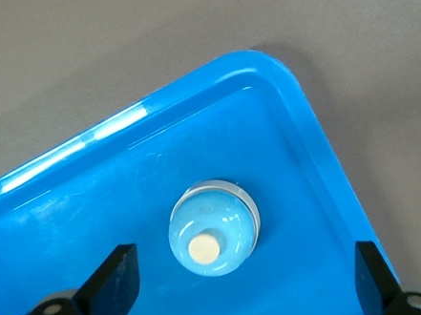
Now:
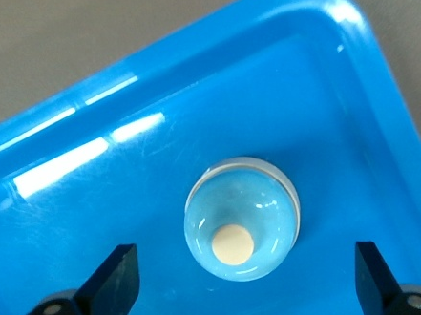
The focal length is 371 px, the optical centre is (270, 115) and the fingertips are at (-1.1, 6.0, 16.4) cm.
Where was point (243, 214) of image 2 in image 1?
[212, 225]
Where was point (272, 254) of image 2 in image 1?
[236, 254]
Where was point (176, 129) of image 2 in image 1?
[161, 159]
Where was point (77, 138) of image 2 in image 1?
[86, 169]
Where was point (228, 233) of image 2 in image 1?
[200, 240]
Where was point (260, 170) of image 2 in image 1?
[226, 190]
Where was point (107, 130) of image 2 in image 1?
[109, 161]
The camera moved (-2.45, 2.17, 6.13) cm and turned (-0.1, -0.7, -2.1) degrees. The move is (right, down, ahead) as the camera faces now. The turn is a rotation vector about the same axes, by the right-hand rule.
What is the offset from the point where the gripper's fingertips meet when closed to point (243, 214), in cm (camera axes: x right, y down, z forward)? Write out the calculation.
In image 1: (212, 225)
Lens distortion: small
With the camera's turn undone = (212, 225) rotated by (0.1, 0.7, 2.1) degrees = (213, 222)
Shift in x = 213 - 243 = -30 px
Pixels from centre = 213 - 270 = -57 px
Depth = (focal length × move right - pixels from centre × move ahead) / shift = (371 × (-2.45) - (-57) × 6.13) / (-30) = (-908.95 - (-349.41)) / (-30) = -559.54 / (-30) = 18.7 cm
Right of the camera = (x - centre x) × depth / focal length = (243 - 270) × 18.7 / 371 = -1.4 cm
Down from the camera = (y - centre y) × depth / focal length = (214 - 115) × 18.7 / 371 = 5.0 cm
Offset = (right, down, depth) - fingertips = (-1.4, 5.0, 18.7) - (-1.1, 6.0, 16.4) = (-0.3, -1.0, 2.3) cm
Between the fingers? no
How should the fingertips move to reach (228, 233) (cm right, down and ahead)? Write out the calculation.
In image 1: (200, 240)
Lens distortion: small
With the camera's turn undone = (200, 240) rotated by (0.1, 0.7, 2.1) degrees = (200, 236)
Shift in x = 200 - 228 = -28 px
Pixels from centre = 200 - 270 = -70 px
Depth = (focal length × move right - pixels from centre × move ahead) / shift = (371 × (-2.45) - (-70) × 6.13) / (-28) = (-908.95 - (-429.1)) / (-28) = -479.85 / (-28) = 17.1 cm
Right of the camera = (x - centre x) × depth / focal length = (228 - 270) × 17.1 / 371 = -1.9 cm
Down from the camera = (y - centre y) × depth / focal length = (233 - 115) × 17.1 / 371 = 5.4 cm
Offset = (right, down, depth) - fingertips = (-1.9, 5.4, 17.1) - (-1.1, 6.0, 16.4) = (-0.8, -0.6, 0.7) cm
Between the fingers? maybe
